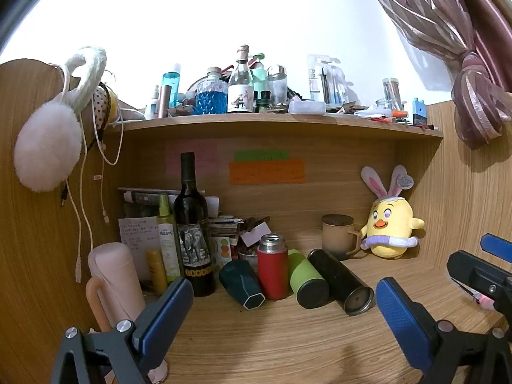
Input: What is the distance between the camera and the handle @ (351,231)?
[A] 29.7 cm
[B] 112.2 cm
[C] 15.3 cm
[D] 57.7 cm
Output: D
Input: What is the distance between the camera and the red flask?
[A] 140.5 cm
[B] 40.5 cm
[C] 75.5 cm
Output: B
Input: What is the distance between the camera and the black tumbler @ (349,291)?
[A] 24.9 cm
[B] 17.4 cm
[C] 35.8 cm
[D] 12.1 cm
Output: C
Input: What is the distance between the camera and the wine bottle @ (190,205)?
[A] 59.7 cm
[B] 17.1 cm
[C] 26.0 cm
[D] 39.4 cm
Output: D
